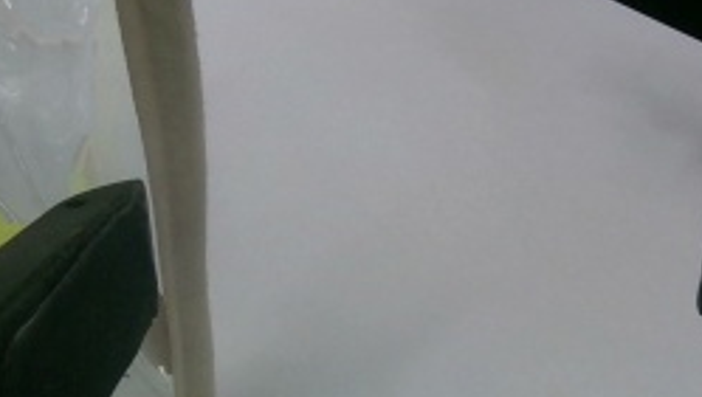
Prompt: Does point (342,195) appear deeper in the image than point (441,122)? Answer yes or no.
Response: No

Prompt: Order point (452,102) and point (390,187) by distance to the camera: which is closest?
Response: Point (390,187)

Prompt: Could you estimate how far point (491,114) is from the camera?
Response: 370 millimetres

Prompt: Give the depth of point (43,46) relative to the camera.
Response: 312 millimetres

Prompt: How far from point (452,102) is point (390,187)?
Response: 99 millimetres

